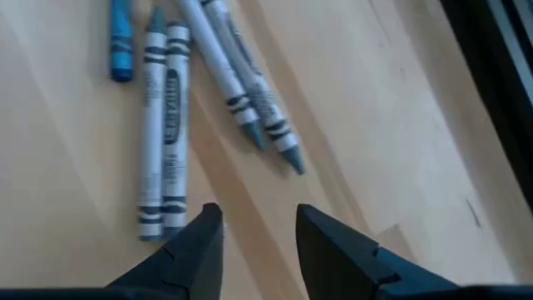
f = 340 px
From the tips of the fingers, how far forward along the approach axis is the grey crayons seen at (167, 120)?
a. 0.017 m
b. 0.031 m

b

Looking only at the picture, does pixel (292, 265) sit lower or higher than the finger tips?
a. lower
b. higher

a

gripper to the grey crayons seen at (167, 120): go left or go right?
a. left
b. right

a

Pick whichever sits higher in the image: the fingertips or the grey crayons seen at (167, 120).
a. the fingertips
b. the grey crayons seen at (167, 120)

b

